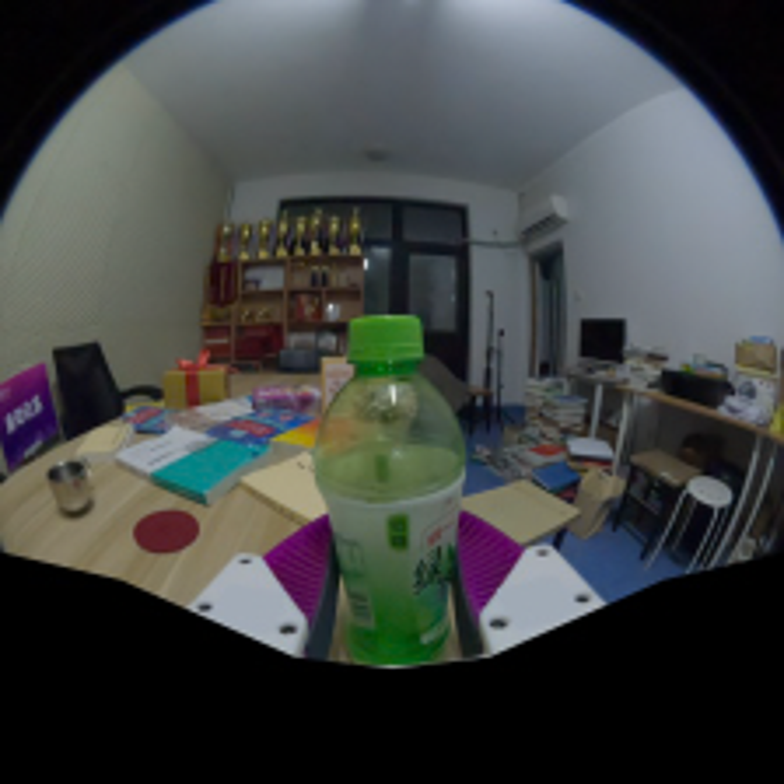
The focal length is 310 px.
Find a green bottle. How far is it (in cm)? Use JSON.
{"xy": [390, 491], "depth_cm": 8.9}
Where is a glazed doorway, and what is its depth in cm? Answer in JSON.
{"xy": [428, 274], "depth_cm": 330.4}
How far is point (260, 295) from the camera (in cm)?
291.0
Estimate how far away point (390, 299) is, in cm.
328.0
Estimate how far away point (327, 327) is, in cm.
307.0
